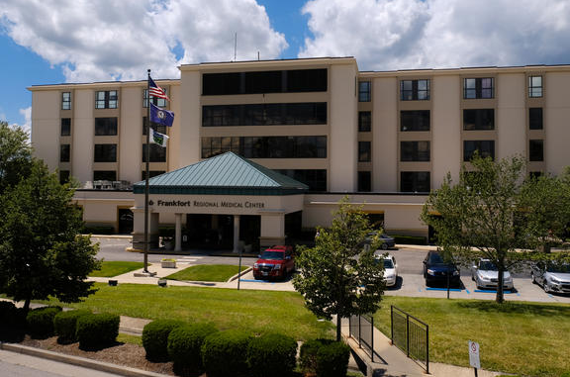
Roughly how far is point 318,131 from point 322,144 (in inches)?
59.9

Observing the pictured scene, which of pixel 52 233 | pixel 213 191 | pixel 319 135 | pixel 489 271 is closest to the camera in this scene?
pixel 52 233

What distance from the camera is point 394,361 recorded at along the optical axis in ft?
40.1

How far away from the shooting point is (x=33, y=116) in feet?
180

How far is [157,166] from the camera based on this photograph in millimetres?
51116

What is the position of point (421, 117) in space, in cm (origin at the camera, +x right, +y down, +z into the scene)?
(1496, -786, 4672)

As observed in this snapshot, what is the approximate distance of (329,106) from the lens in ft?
146

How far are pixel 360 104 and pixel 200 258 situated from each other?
26.0m

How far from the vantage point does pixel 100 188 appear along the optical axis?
49709mm

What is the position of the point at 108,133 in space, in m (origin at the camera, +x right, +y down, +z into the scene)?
(-21.97, -6.91, 52.80)

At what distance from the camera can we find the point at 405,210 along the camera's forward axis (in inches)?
1629

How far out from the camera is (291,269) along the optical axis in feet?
88.6

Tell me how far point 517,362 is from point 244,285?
48.3ft

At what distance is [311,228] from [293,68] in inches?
668

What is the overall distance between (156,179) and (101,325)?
25.4 meters

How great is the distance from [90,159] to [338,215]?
48774mm

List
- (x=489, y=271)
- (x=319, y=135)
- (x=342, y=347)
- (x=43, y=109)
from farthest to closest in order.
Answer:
(x=43, y=109) → (x=319, y=135) → (x=489, y=271) → (x=342, y=347)

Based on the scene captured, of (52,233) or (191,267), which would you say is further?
(191,267)

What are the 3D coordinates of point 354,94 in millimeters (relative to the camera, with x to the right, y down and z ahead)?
(7270, -9821, 44174)

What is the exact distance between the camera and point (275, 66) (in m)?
45.1

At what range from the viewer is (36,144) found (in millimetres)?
54639

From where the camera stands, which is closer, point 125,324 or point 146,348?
point 146,348

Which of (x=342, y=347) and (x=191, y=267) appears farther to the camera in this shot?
(x=191, y=267)
